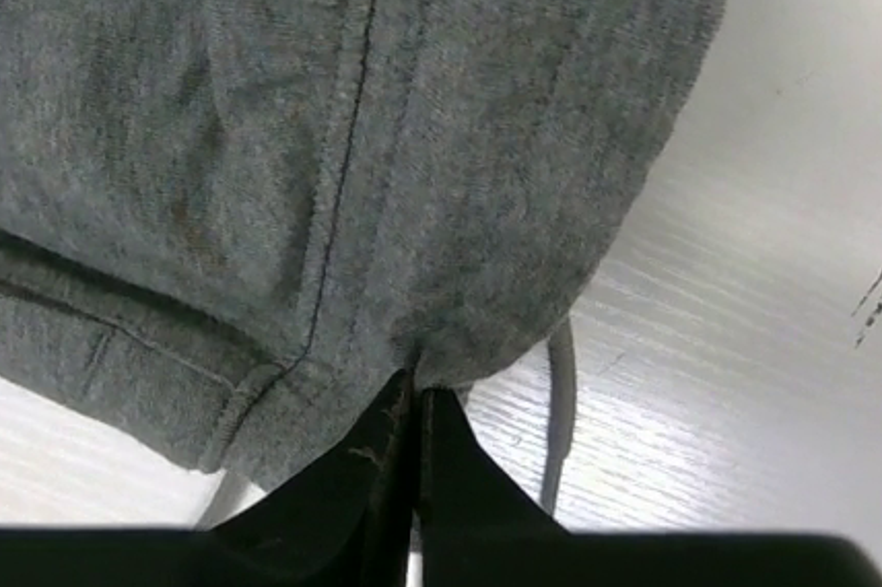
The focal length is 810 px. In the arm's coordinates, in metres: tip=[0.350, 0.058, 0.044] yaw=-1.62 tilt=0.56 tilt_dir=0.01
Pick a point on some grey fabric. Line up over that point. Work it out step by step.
Grey fabric: pixel (202, 112)
Going straight down, the gripper lands at: (433, 327)
Error right in the image ≈ -0.043 m
Error up in the image ≈ 0.048 m
Image right, in the arm's axes = (cos(yaw), sin(yaw)) = (cos(-1.62), sin(-1.62)) = (-0.049, -0.999)
Image up, in the arm's axes = (-sin(yaw), cos(yaw)) = (0.999, -0.049)
Move = error right × image right + error up × image up = -0.043 × (-0.049, -0.999) + 0.048 × (0.999, -0.049) = (0.050, 0.041) m
Goal = tip + move = (0.350, 0.058) + (0.050, 0.041) = (0.400, 0.099) m
Distance to move = √(0.050² + 0.041²) = 0.065 m
Lined up to begin with (within 0.02 m)? 0.065 ≥ 0.02, so no
